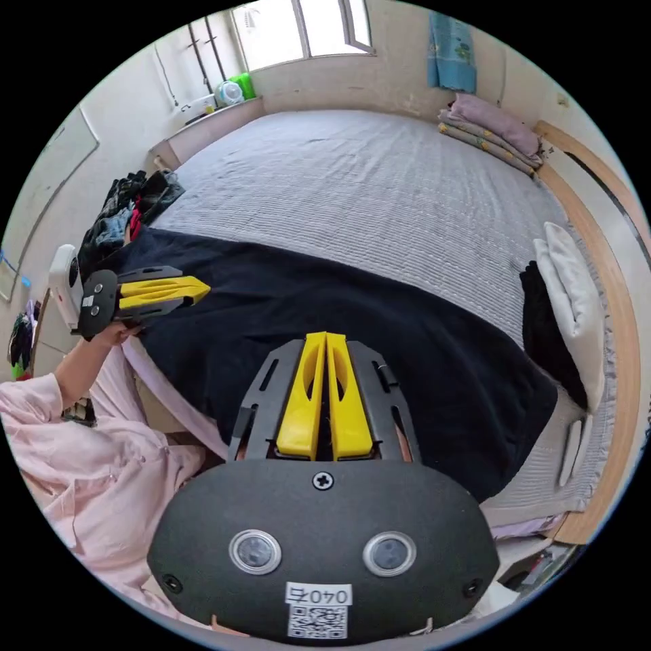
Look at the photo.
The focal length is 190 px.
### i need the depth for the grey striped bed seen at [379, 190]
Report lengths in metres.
0.418 metres.

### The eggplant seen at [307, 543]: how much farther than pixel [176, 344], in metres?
Not in view.

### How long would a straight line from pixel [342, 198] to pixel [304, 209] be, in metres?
0.104 metres.

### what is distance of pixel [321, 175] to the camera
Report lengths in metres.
0.468 metres.

